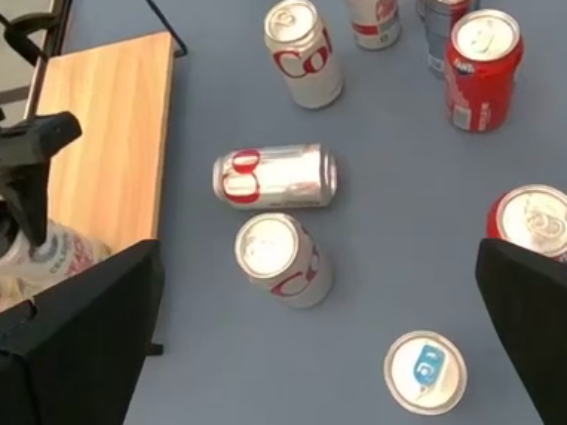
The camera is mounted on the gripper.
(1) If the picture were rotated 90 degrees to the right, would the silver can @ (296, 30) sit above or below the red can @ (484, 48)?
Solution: above
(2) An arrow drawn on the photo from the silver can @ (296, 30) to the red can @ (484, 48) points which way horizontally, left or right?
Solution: right
